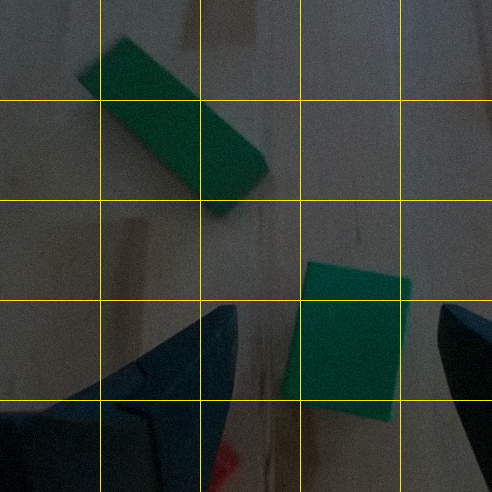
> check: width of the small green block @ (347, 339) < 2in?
yes
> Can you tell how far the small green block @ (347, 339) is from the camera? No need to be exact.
5in
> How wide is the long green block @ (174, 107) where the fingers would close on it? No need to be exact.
1in
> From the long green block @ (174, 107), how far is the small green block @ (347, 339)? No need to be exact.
4in
